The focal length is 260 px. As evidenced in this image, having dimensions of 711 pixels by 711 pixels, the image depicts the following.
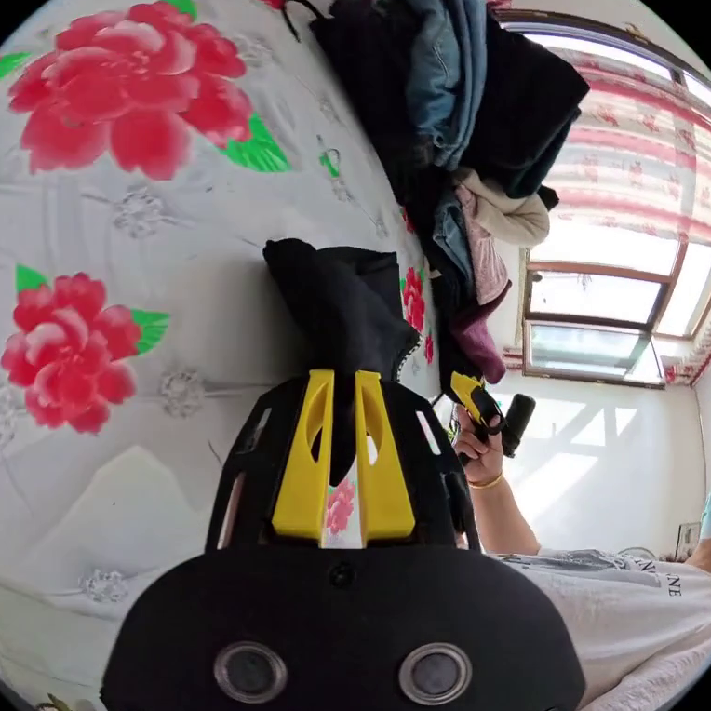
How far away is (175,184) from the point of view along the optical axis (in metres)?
0.17

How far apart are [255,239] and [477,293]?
31.23 inches

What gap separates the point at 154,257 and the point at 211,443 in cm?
17.1

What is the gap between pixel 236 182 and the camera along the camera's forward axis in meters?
0.22

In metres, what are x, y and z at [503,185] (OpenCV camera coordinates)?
(0.417, -0.483, 0.584)

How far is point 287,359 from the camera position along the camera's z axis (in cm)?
30.4

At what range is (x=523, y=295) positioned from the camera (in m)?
2.70

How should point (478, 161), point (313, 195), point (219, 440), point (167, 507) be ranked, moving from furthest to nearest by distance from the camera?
point (478, 161) > point (313, 195) > point (219, 440) > point (167, 507)

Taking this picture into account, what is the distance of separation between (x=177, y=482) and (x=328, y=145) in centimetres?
48.9

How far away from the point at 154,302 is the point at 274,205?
17.7 centimetres

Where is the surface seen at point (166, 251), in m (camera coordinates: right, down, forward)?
(-0.153, -0.087, 0.171)

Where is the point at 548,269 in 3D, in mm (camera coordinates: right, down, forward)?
(2251, -1028, 2488)

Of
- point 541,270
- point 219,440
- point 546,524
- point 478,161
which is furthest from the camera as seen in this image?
point 541,270

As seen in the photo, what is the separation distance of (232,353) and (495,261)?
88.2 centimetres

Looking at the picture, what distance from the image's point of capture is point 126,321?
14.7 centimetres

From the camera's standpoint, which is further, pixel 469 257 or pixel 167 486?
pixel 469 257

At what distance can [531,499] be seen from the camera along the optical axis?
230.5 centimetres

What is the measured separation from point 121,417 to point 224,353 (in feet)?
0.36

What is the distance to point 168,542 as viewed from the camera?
6.29 inches

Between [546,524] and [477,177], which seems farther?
[546,524]

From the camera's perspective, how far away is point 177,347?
0.19m

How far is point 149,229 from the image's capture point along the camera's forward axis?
0.506 feet

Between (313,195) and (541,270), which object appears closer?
(313,195)
